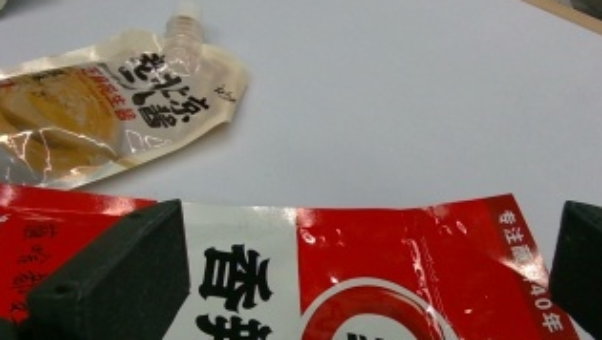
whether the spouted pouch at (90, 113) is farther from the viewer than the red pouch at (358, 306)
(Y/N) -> Y
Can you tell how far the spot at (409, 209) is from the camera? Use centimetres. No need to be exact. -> 19
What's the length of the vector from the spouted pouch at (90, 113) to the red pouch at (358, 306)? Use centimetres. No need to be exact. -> 14
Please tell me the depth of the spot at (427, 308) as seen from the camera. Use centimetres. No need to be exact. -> 16
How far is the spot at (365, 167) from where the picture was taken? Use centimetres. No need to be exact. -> 21
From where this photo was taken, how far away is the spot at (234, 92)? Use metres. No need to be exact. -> 0.23
